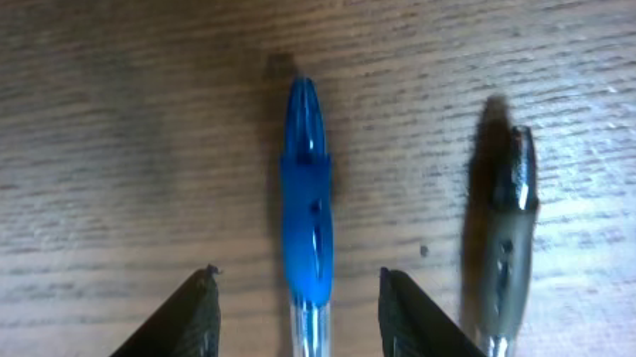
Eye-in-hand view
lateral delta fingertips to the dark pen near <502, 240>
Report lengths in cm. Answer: 4.6 cm right
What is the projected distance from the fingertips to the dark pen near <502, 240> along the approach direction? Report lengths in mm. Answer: 13 mm
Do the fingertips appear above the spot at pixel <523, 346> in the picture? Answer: yes
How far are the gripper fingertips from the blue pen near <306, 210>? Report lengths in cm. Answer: 1.7 cm
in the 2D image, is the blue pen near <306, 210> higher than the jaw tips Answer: yes
